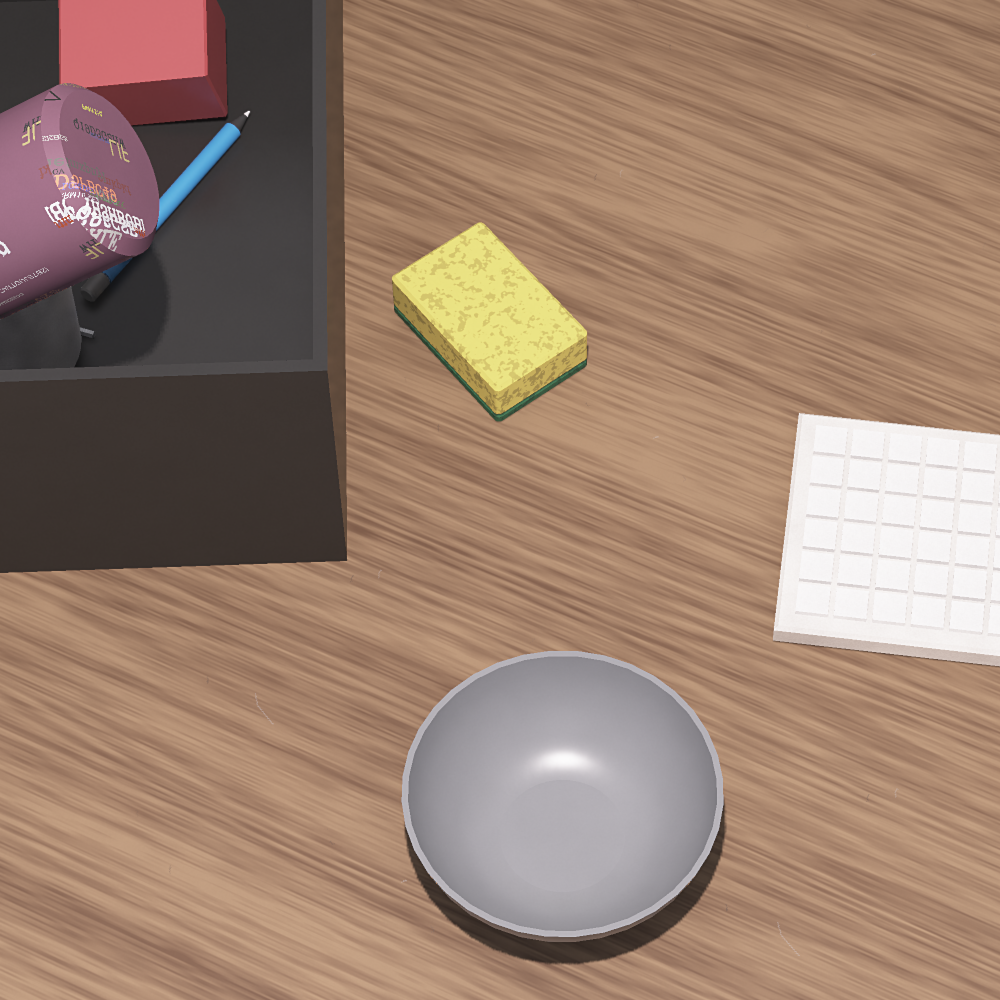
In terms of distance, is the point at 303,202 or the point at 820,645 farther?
the point at 303,202

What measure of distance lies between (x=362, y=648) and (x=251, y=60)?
38.1 centimetres

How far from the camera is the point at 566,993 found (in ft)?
5.371

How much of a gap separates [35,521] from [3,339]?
101 millimetres

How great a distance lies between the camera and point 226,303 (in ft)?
6.066

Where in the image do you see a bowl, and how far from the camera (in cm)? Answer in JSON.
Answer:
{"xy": [562, 795], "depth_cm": 168.8}

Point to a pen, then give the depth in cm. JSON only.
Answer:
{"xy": [175, 195], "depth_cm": 187.6}

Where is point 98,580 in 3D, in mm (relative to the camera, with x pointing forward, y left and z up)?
(1762, 202, -41)

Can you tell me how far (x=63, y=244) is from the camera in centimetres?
161.2

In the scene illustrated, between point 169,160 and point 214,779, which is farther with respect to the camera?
point 169,160

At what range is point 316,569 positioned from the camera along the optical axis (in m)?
1.764

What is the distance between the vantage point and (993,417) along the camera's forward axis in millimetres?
1806

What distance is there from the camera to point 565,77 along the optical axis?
1931mm

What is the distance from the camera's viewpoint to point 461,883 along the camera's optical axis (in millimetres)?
1646

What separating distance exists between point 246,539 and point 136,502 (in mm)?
64

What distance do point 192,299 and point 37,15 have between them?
219 millimetres

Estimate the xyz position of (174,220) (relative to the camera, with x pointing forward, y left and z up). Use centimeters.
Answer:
(187.9, 17.5, 15.0)

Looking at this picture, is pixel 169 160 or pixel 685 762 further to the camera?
pixel 169 160

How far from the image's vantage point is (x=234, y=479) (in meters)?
1.699
